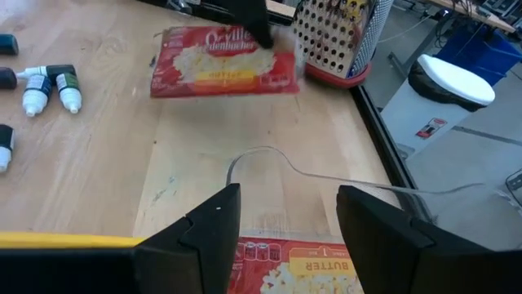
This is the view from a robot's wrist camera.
1. In which direction and by how much should the end effector translate sideways to align with the red food packet at pixel [214, 62]?
6.1cm to the left or so.
2. Along the approach direction, how far must the gripper still advance to reach the red food packet at pixel [214, 62]?
19.7cm.
